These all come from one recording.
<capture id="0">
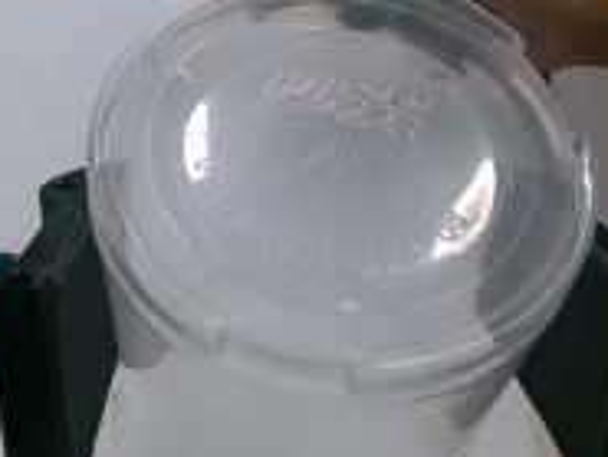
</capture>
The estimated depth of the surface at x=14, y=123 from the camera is 42 cm.
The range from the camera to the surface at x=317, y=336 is 7 cm.
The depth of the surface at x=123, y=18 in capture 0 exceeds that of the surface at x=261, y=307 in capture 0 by 46 cm.
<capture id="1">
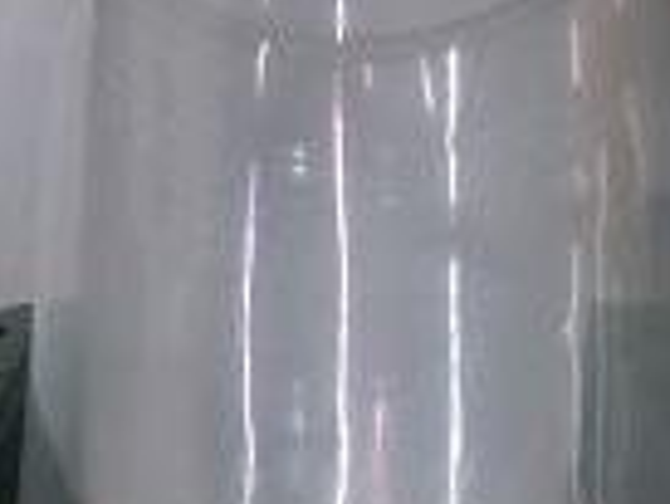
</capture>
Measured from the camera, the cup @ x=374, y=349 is 8 cm away.
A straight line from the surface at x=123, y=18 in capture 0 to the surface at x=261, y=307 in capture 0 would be 51 cm long.
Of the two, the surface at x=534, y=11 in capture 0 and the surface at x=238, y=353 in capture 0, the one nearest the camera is the surface at x=238, y=353 in capture 0.
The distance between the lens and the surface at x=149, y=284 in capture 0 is 7 cm.
